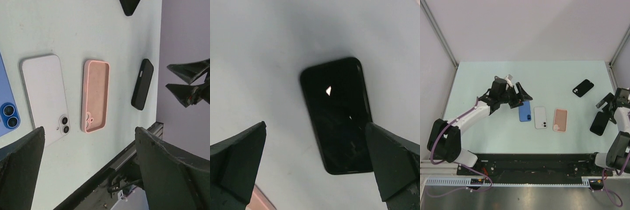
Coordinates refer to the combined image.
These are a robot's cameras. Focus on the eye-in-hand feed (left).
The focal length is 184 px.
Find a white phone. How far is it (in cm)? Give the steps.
Position in the image: (45, 96)
Edge pixels: (38, 56), (54, 142)
Apparent span = sqrt((54 - 38)**2 + (142 - 56)**2) = 87 px
Real span ~ 14.7 cm
Distance from the camera = focal length * real span / apparent span = 184 * 14.7 / 87 = 31.1 cm
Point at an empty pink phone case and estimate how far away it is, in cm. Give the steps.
Position in the image: (95, 96)
Edge pixels: (93, 131), (96, 60)
Apparent span = sqrt((96 - 93)**2 + (131 - 60)**2) = 71 px
Real span ~ 15.1 cm
Distance from the camera = focal length * real span / apparent span = 184 * 15.1 / 71 = 39.1 cm
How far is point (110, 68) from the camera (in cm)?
42.8
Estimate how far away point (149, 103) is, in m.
0.647
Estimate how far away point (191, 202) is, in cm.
6.6
